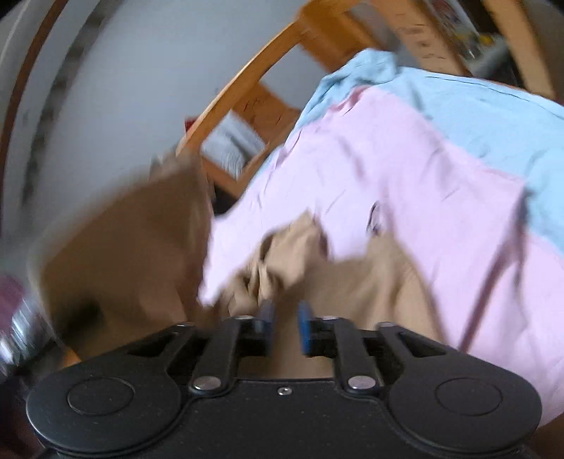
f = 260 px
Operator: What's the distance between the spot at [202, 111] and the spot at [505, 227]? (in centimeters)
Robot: 242.6 cm
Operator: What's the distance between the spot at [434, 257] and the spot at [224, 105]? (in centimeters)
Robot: 65.4 cm
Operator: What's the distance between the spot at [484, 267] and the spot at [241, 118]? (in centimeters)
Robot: 68.1 cm
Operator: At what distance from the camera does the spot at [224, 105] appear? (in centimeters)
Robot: 63.6 cm
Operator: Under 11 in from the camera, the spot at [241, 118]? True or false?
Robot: false
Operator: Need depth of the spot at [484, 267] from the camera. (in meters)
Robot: 0.146 m
